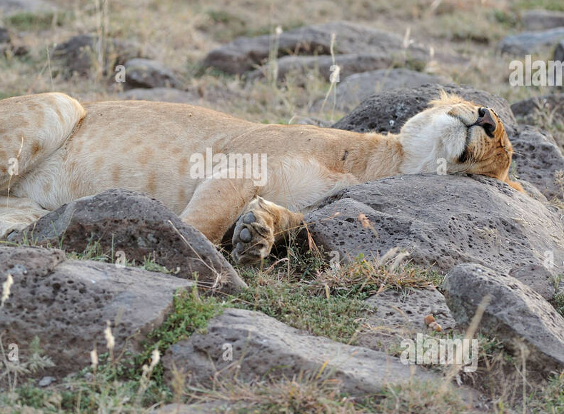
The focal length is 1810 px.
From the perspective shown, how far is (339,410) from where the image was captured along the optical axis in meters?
6.73

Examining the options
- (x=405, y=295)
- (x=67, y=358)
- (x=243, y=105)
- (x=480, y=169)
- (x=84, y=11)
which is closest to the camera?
(x=67, y=358)

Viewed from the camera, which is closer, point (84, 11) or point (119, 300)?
point (119, 300)

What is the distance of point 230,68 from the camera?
1814cm

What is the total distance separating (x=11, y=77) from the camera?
16431mm

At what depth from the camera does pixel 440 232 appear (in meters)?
9.57

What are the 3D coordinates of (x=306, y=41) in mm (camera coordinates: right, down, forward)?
(256, -1720, 18870)

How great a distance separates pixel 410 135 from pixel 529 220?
0.86m

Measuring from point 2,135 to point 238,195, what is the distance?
1.56 m

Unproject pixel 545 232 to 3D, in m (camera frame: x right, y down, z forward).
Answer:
(1.52, 0.15, 10.48)

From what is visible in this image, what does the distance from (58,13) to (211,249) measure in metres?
11.9

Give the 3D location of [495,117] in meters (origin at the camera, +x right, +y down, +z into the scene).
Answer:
(1.19, -0.50, 10.19)

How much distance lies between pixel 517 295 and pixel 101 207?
85.1 inches

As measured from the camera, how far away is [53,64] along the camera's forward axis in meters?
17.2

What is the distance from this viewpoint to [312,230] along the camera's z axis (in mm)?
9431

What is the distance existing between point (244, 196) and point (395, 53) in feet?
29.7

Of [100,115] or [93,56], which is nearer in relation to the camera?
[100,115]

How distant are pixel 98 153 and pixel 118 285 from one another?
3.29m

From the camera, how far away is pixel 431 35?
69.4 feet

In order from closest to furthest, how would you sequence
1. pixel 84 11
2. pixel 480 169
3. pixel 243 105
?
pixel 480 169 < pixel 243 105 < pixel 84 11

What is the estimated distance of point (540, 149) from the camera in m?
12.7

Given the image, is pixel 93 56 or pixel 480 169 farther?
pixel 93 56

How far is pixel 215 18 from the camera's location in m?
21.0
